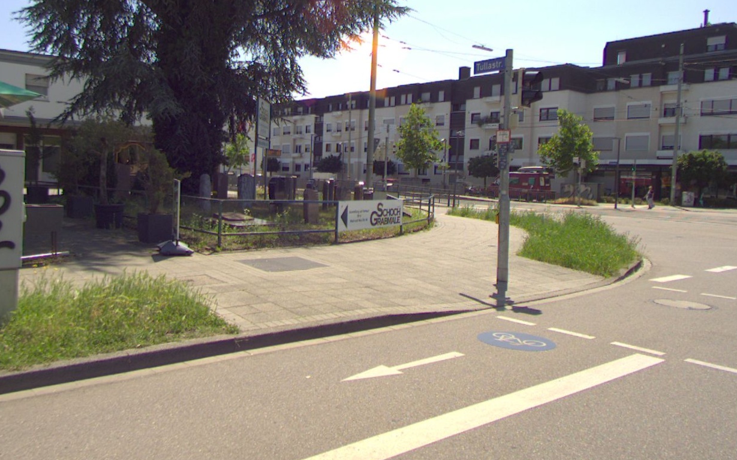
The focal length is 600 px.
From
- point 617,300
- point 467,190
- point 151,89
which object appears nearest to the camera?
point 617,300

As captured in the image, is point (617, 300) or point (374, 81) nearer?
point (617, 300)

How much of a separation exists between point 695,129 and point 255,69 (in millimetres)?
47206

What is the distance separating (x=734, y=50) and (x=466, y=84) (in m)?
24.3

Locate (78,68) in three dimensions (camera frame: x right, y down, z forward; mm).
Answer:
(-10295, -5503, 19703)

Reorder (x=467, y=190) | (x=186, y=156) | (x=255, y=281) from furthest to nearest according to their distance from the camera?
1. (x=467, y=190)
2. (x=186, y=156)
3. (x=255, y=281)

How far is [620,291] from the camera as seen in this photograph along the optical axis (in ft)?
32.2

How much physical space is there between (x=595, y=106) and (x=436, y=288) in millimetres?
57773

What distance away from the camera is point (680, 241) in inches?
759

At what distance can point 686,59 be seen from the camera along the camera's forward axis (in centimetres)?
4890

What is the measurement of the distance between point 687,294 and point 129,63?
14.4m

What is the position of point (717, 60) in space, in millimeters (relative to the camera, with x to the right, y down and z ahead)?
(28763, -13720, 53560)

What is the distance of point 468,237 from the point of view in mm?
14885

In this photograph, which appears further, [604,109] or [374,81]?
[604,109]

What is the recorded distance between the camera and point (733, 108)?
53105 millimetres

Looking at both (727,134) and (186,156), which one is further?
(727,134)

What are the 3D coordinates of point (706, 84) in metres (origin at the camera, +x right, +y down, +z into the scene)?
(28.19, -11.96, 54.30)

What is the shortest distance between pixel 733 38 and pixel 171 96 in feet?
178

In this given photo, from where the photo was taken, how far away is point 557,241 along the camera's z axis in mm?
13120

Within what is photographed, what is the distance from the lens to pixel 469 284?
9.10 m

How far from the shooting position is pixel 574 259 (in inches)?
462

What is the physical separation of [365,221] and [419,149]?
167 feet

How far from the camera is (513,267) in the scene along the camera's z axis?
35.9 feet
